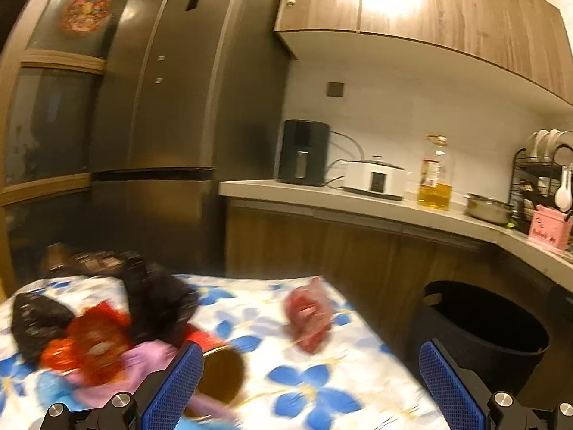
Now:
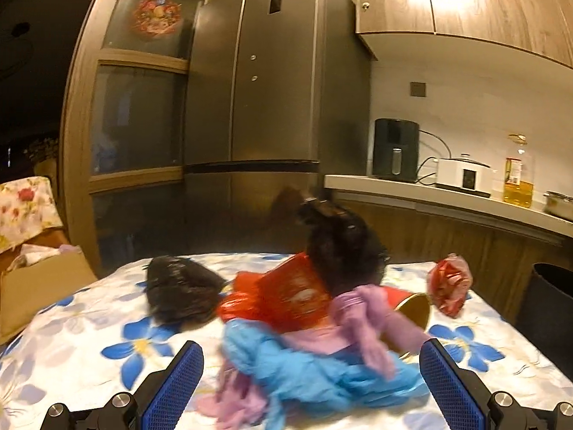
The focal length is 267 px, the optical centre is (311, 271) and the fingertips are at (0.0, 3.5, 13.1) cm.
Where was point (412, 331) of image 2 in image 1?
[197, 396]
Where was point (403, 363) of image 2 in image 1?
[196, 428]
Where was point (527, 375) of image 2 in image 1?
out of view
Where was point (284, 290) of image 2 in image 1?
[83, 342]
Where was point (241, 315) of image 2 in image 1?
[56, 365]
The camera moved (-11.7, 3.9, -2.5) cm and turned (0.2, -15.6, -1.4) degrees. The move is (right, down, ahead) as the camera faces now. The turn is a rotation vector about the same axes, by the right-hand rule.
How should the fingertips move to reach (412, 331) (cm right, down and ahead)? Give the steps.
Match in image 1: (197, 396)
Lens distortion: too large to triangulate
Depth by eye ~ 19.8 cm
Right of the camera ~ 8.1 cm
Down from the camera ~ 4.8 cm
Offset = (right, down, depth) - fingertips = (8.1, 4.8, 19.8) - (0.0, 3.5, 13.1) = (8.1, 1.3, 6.7) cm
Would closing now pinch that exact spot? no
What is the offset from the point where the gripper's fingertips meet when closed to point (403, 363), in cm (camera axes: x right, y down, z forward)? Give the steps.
Match in image 1: (196, 428)
Lens distortion: too large to triangulate
Depth by eye ~ 18.8 cm
Right of the camera ~ 7.1 cm
Down from the camera ~ 7.1 cm
Offset = (right, down, depth) - fingertips = (7.1, 7.1, 18.8) - (0.0, 3.5, 13.1) = (7.1, 3.6, 5.7) cm
Would closing now pinch that exact spot? no
